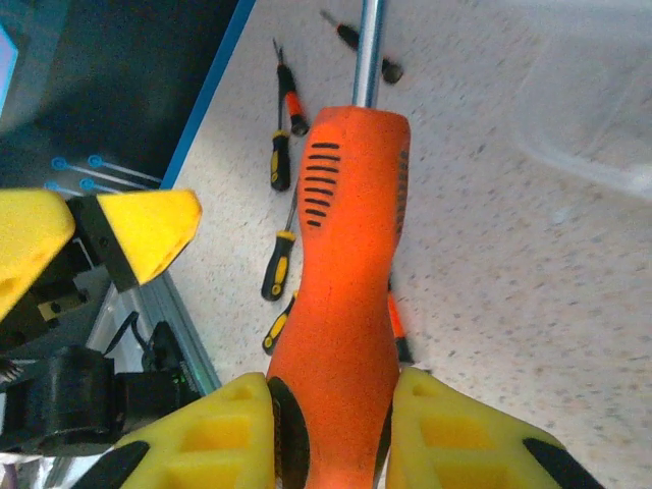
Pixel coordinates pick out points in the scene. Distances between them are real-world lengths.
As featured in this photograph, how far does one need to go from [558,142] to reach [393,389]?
191 millimetres

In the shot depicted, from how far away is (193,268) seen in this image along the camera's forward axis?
1.555ft

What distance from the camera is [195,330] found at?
1.496 ft

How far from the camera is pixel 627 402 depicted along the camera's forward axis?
0.564 feet

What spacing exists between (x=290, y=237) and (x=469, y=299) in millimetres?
166

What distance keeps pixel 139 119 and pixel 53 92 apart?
10.4 cm

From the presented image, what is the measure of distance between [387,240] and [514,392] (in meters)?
0.173

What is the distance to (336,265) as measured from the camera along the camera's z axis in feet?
0.242

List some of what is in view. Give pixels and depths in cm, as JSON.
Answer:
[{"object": "thick orange-black screwdriver", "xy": [351, 234], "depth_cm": 7.2}]

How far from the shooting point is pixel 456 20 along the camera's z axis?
0.896 feet

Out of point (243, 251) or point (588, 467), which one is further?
point (243, 251)

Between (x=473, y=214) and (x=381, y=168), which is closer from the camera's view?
(x=381, y=168)

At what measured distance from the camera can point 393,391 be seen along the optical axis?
0.081 m

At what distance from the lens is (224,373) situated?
388mm

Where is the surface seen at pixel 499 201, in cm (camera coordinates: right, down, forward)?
(9.9, -2.7, 22.9)

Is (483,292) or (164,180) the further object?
(164,180)

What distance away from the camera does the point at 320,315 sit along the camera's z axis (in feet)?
0.247

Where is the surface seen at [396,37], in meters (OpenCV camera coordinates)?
(0.054, -0.165, 0.310)
